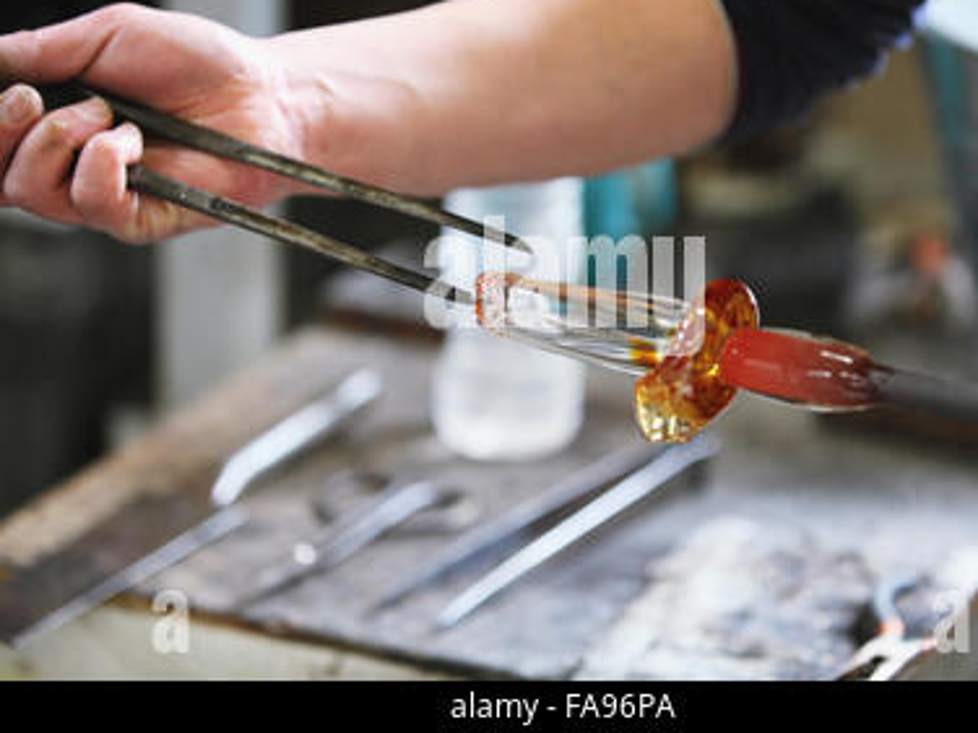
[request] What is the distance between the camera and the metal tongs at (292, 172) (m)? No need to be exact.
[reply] 1.0m
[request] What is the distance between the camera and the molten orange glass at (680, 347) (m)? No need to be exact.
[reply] 0.9m
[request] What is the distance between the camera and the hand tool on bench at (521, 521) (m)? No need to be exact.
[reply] 1.3m
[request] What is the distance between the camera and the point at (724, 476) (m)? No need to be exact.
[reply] 1.4m
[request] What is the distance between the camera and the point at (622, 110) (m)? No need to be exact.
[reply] 1.2m
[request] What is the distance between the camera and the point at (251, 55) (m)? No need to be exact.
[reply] 1.1m
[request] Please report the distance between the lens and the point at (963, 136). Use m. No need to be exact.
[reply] 1.5m
